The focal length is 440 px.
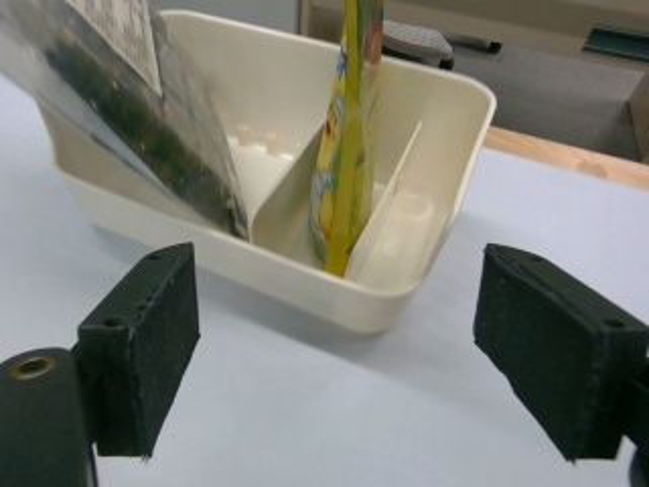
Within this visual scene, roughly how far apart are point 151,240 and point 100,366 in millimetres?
205

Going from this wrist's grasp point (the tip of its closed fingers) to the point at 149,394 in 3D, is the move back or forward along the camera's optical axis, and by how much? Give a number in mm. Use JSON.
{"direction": "back", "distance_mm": 41}

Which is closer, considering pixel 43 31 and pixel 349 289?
pixel 43 31

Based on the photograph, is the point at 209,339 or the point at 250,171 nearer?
the point at 209,339

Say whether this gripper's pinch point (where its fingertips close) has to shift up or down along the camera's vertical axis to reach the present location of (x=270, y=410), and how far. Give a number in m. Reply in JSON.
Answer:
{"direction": "down", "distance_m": 0.074}

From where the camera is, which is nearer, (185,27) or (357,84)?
(357,84)

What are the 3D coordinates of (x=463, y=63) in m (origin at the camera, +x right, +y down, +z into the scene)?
(0.559, -0.726, 1.808)

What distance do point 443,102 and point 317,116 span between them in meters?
0.087

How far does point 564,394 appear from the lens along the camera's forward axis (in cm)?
7.7

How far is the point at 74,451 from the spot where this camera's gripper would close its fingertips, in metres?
0.074

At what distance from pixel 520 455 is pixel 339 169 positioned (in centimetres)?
15.6

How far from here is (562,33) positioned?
117.1 cm

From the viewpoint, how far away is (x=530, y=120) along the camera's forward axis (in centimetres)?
155.5

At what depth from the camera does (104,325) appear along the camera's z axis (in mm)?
66

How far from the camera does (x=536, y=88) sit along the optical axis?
171.3cm

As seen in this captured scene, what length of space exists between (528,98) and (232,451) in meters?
1.780

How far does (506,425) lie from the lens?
0.218 m

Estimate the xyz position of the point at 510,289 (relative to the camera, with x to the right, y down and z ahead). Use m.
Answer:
(0.038, 0.009, 0.092)

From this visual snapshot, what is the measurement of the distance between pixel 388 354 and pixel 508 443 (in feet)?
0.224

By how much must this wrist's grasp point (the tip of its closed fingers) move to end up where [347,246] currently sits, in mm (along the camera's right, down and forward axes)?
(8, -5, 95)

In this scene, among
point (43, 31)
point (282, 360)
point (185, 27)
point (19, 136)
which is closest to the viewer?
point (43, 31)

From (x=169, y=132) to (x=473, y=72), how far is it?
1.820 meters

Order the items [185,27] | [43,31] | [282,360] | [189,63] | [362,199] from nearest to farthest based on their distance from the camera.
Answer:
1. [43,31]
2. [362,199]
3. [282,360]
4. [189,63]
5. [185,27]

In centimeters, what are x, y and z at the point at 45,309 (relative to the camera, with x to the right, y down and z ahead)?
(-15.5, 3.7, 23.6)

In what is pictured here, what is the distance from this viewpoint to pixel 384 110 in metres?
0.287

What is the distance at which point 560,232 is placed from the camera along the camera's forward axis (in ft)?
1.025

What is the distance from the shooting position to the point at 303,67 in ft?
0.953
